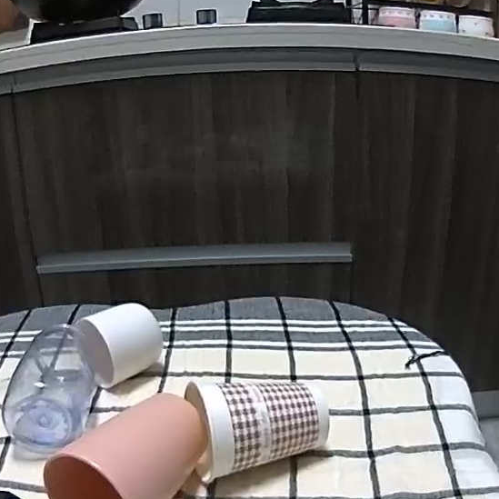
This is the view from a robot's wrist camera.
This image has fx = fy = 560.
**In top-left-origin pixel coordinates, would checking whether the y of the houndstooth paper cup at pixel (253, 422) is below the y of the white cup at pixel (121, 339) numerically return true?
A: yes B: no**
B

**If a flashlight at the white cup at pixel (121, 339) were aimed straight at the houndstooth paper cup at pixel (253, 422), which way across the photo would its beam point, right or left?
A: right B: left**
A

**Seen from the camera, in which direction would pushing the pink cup at pixel (152, 463) sideways never bring it nearer to the houndstooth paper cup at pixel (253, 422): left or right?
A: right B: left**
B

